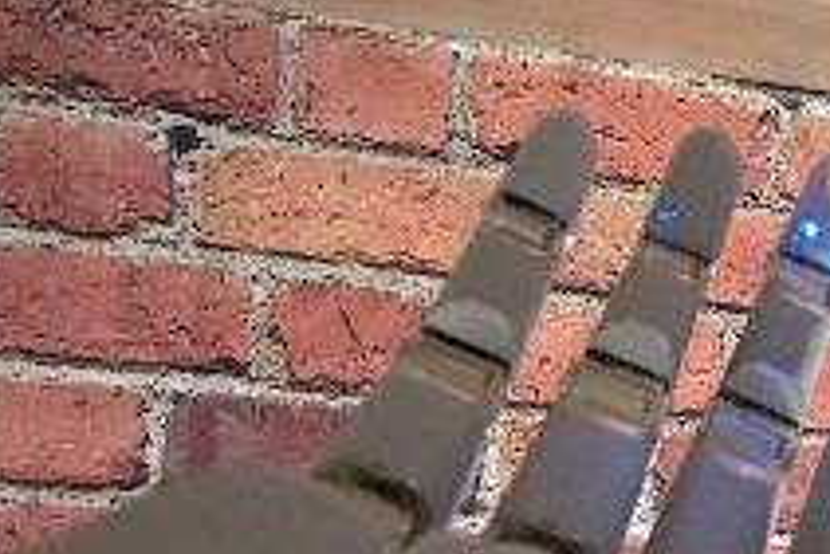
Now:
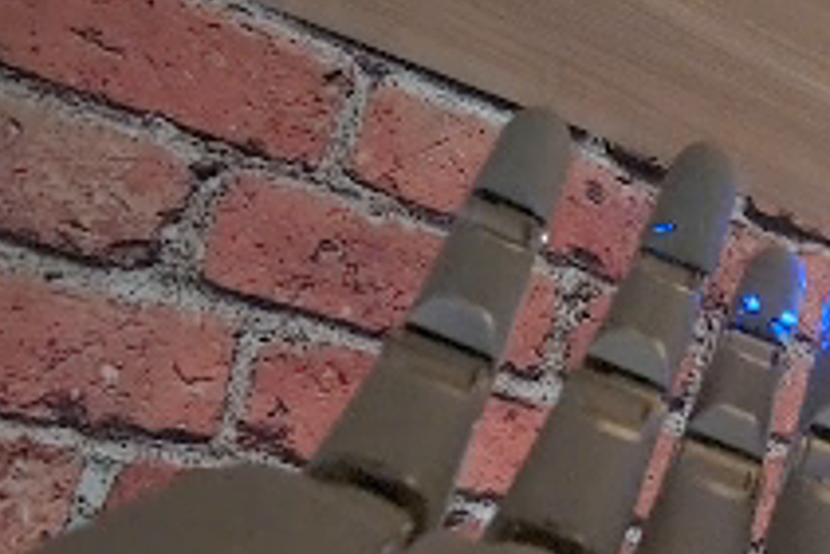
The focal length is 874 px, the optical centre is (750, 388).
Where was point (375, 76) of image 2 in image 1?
[793, 108]
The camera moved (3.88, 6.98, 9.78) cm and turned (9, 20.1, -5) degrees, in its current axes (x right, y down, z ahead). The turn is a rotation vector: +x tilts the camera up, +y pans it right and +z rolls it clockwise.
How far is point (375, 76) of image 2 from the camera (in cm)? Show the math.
Match in image 1: (793, 108)
Lens distortion: small, but non-square pixels can throw off triangulation
Depth ≈ 46.8 cm
